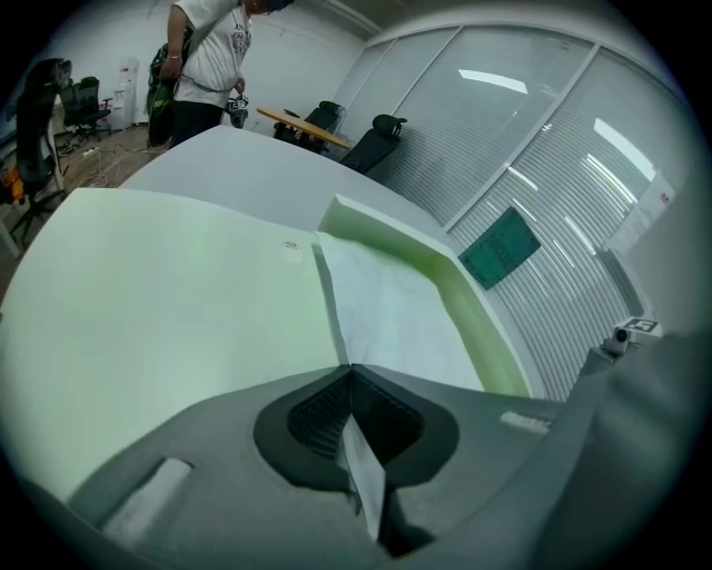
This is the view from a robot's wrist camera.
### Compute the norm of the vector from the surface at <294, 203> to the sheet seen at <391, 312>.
Roughly 200 mm in a straight line.

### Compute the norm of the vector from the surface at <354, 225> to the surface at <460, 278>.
Roughly 165 mm in a straight line.

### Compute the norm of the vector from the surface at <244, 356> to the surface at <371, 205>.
Roughly 406 mm in a straight line.

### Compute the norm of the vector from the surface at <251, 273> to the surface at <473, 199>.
Roughly 938 mm in a straight line.

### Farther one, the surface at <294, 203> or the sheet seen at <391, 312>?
That would be the surface at <294, 203>.

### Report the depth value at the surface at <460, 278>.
The camera is 216 mm from the surface at <460, 278>.

